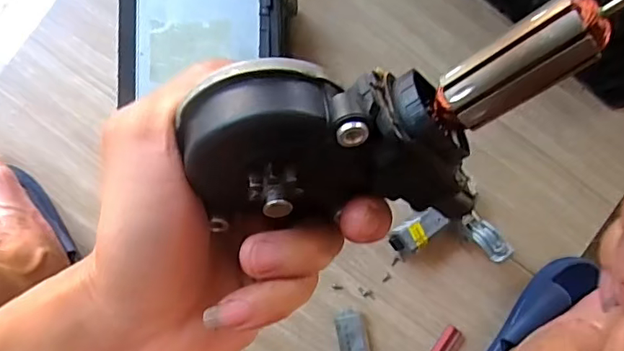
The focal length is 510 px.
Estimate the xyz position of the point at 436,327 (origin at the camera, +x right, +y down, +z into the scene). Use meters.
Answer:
(0.167, 0.203, 0.668)

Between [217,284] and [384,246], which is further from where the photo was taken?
[384,246]

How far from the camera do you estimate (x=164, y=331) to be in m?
0.181

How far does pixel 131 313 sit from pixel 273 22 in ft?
1.455

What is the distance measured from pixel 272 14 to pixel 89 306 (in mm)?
447

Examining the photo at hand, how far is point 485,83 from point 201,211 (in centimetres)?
10.3

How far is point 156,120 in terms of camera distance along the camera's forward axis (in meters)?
0.176

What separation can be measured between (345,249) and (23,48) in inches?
19.40

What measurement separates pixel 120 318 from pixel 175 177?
53 millimetres

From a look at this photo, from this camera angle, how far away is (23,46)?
2.243 feet

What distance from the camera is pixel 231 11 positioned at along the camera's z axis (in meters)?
0.571

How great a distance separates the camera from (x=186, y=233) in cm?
17.6

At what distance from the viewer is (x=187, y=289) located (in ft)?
0.593

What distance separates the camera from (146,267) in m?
0.169

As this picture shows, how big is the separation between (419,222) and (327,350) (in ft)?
0.685

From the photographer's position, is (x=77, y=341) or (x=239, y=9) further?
(x=239, y=9)

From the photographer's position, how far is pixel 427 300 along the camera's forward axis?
0.673 metres

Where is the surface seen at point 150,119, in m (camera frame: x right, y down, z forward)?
(-0.054, -0.018, 0.176)

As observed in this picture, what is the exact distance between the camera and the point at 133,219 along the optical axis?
16.6 cm

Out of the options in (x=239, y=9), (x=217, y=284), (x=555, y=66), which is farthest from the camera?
(x=239, y=9)

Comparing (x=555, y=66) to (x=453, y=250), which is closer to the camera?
(x=555, y=66)

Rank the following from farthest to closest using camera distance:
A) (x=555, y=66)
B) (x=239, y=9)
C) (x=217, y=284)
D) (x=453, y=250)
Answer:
(x=453, y=250)
(x=239, y=9)
(x=217, y=284)
(x=555, y=66)

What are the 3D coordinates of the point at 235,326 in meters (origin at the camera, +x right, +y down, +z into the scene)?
(-0.027, 0.054, 0.178)
